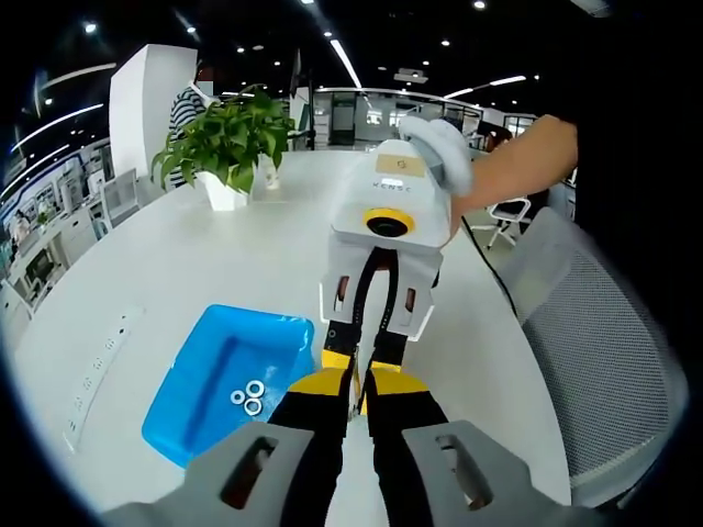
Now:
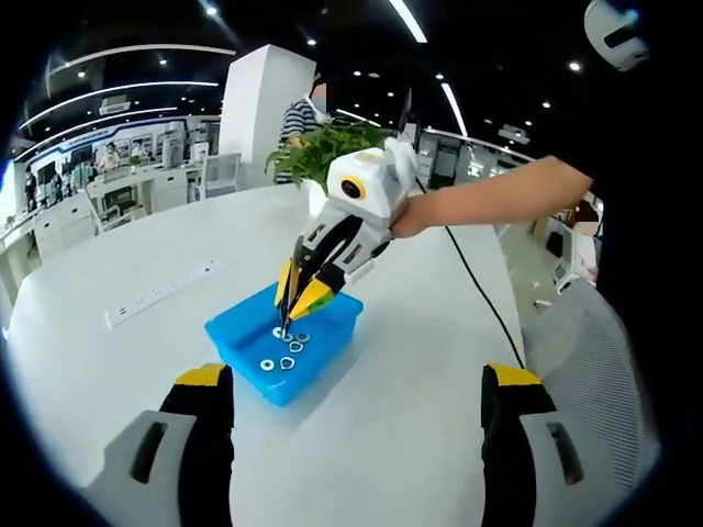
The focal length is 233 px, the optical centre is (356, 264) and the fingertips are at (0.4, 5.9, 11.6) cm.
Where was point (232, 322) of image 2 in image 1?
[168, 409]
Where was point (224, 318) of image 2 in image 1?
[158, 408]
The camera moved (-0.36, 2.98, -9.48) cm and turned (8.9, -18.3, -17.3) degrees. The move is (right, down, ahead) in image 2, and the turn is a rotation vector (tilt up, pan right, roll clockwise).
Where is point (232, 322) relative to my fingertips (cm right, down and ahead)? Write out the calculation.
Same point in image 1: (168, 409)
Lens distortion: too large to triangulate
Depth by eye ≈ 25.0 cm
Right of the camera ≈ -15.2 cm
Down from the camera ≈ 7.1 cm
Offset = (right, down, depth) - fingertips = (-15.2, 7.1, 25.0) - (0.4, 5.9, 11.6) = (-15.6, 1.2, 13.4) cm
Between the fingers? no
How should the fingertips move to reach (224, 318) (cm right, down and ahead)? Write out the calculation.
Same point in image 1: (158, 408)
Lens distortion: too large to triangulate
Depth by eye ≈ 23.8 cm
Right of the camera ≈ -15.5 cm
Down from the camera ≈ 6.5 cm
Offset = (right, down, depth) - fingertips = (-15.5, 6.5, 23.8) - (0.4, 5.9, 11.6) = (-15.9, 0.6, 12.2) cm
Between the fingers? no
